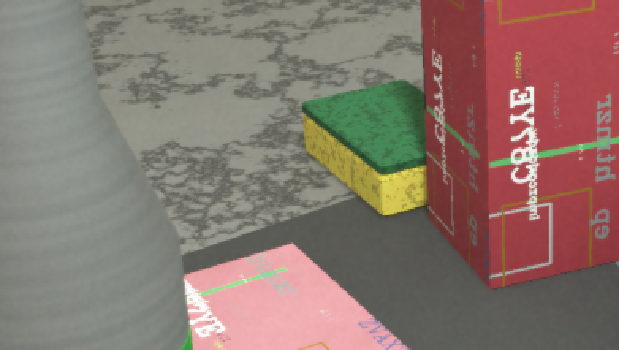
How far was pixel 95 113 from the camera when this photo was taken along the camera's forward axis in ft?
1.003

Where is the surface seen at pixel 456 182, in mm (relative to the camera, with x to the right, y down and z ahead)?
(64, 4, 584)

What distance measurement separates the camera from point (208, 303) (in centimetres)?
55.0

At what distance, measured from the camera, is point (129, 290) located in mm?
306

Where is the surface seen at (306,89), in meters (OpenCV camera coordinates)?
(-0.002, -0.051, 0.798)

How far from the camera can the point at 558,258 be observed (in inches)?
22.50

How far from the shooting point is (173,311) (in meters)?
0.321

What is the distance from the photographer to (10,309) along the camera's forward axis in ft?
0.982

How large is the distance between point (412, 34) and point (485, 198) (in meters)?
0.339

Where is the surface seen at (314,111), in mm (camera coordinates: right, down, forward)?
(2, -32, 690)

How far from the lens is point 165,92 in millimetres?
809

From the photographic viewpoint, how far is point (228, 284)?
563 millimetres

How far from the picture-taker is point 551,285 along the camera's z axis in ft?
1.862
